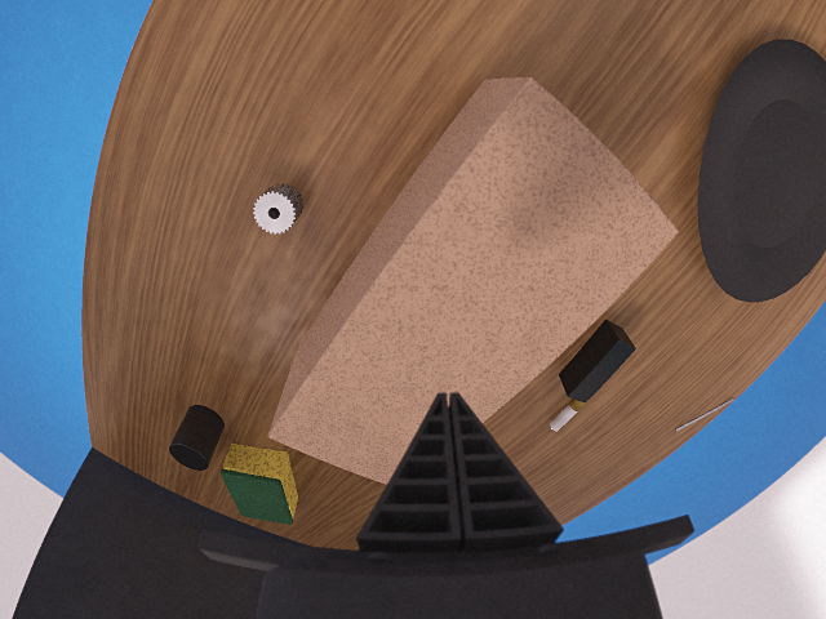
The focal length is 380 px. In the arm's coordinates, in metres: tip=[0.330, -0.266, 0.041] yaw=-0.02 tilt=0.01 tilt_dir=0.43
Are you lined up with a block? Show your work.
Block: pixel (596, 361)
Spot straight below the gripper: (439, 322)
Error right in the image ≈ 0.121 m
Error up in the image ≈ -0.080 m
Image right, in the arm's axes = (cos(yaw), sin(yaw)) = (cos(-0.02), sin(-0.02)) = (1.000, -0.020)
Image up, in the arm's axes = (-sin(yaw), cos(yaw)) = (0.020, 1.000)
Move = error right × image right + error up × image up = 0.121 × (1.000, -0.020) + (-0.080) × (0.020, 1.000) = (0.119, -0.082) m
Target = tip + move = (0.330, -0.266) + (0.119, -0.082) = (0.449, -0.348) m
Length of the move = √(0.119² + (-0.082)²) = 0.145 m
Lined up (within 0.02 m)? 0.145 ≥ 0.02, so no
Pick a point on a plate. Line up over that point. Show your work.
Plate: pixel (765, 173)
Spot straight below the gripper: (439, 322)
Error right in the image ≈ 0.250 m
Error up in the image ≈ 0.072 m
Image right, in the arm's axes = (cos(yaw), sin(yaw)) = (cos(-0.02), sin(-0.02)) = (1.000, -0.020)
Image up, in the arm's axes = (-sin(yaw), cos(yaw)) = (0.020, 1.000)
Move = error right × image right + error up × image up = 0.250 × (1.000, -0.020) + 0.072 × (0.020, 1.000) = (0.251, 0.067) m
Target = tip + move = (0.330, -0.266) + (0.251, 0.067) = (0.581, -0.199) m
Length of the move = √(0.251² + 0.067²) = 0.260 m
Lined up before the move (within 0.02 m)? 0.260 ≥ 0.02, so no
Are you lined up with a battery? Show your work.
Battery: pixel (565, 414)
Spot straight below the gripper: (439, 322)
Error right in the image ≈ 0.120 m
Error up in the image ≈ -0.153 m
Image right, in the arm's axes = (cos(yaw), sin(yaw)) = (cos(-0.02), sin(-0.02)) = (1.000, -0.020)
Image up, in the arm's axes = (-sin(yaw), cos(yaw)) = (0.020, 1.000)
Move = error right × image right + error up × image up = 0.120 × (1.000, -0.020) + (-0.153) × (0.020, 1.000) = (0.117, -0.155) m
Target = tip + move = (0.330, -0.266) + (0.117, -0.155) = (0.447, -0.421) m
Length of the move = √(0.117² + (-0.155)²) = 0.194 m
Lined up (within 0.02 m)? 0.194 ≥ 0.02, so no
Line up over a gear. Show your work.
Gear: pixel (283, 201)
Spot straight below the gripper: (439, 322)
Error right in the image ≈ -0.082 m
Error up in the image ≈ 0.032 m
Image right, in the arm's axes = (cos(yaw), sin(yaw)) = (cos(-0.02), sin(-0.02)) = (1.000, -0.020)
Image up, in the arm's axes = (-sin(yaw), cos(yaw)) = (0.020, 1.000)
Move = error right × image right + error up × image up = -0.082 × (1.000, -0.020) + 0.032 × (0.020, 1.000) = (-0.081, 0.034) m
Target = tip + move = (0.330, -0.266) + (-0.081, 0.034) = (0.249, -0.232) m
Length of the move = √((-0.081)² + 0.034²) = 0.088 m
Lined up before the move (within 0.02 m)? 0.088 ≥ 0.02, so no
